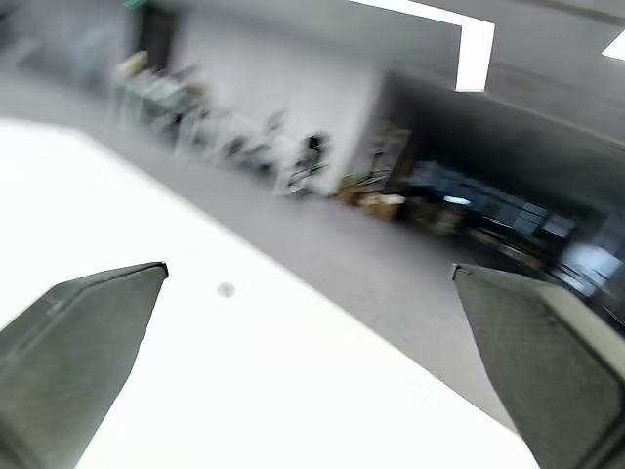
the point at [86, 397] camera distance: 6.0 centimetres
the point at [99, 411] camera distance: 6.5 centimetres
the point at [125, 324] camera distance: 7.5 centimetres
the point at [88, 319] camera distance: 6.1 centimetres
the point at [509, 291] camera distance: 6.9 centimetres
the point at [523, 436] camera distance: 6.4 centimetres
